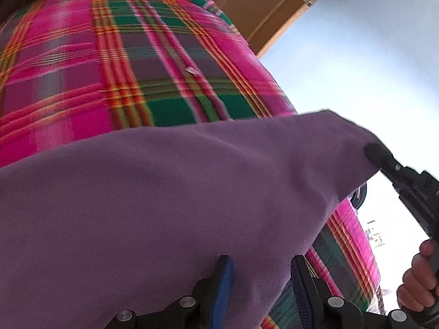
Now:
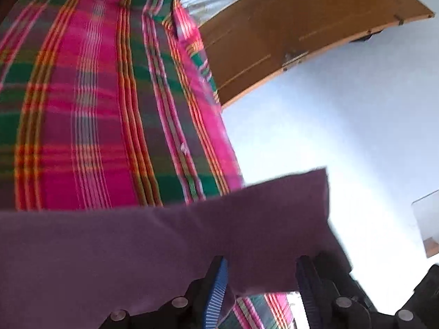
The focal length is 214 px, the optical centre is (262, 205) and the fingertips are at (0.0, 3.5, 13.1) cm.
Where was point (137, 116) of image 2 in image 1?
[121, 53]
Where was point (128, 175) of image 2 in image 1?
[104, 109]
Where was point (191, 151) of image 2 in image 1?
[204, 72]
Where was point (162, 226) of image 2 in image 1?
[141, 151]
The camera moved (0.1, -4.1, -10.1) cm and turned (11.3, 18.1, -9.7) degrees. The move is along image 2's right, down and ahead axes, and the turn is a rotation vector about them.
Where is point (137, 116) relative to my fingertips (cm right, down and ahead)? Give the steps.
Match in image 1: (121, 53)
Lens distortion: too large to triangulate
Depth ≈ 22.0 cm
Right of the camera ≈ -15.8 cm
Down from the camera ≈ -11.2 cm
From the fingertips = (right, down, depth) − fingertips = (-15.8, -11.2, 22.0) − (0.0, 3.5, 13.1) = (-15.8, -14.7, 8.9) cm
Would the fingertips close on that exact spot? no
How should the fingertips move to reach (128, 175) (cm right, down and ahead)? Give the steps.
Match in image 1: (104, 109)
Lens distortion: too large to triangulate
Depth ≈ 18.8 cm
Right of the camera ≈ -13.9 cm
Down from the camera ≈ -3.1 cm
From the fingertips = (right, down, depth) − fingertips = (-13.9, -3.1, 18.8) − (0.0, 3.5, 13.1) = (-13.9, -6.6, 5.7) cm
Would the fingertips close on that exact spot? no
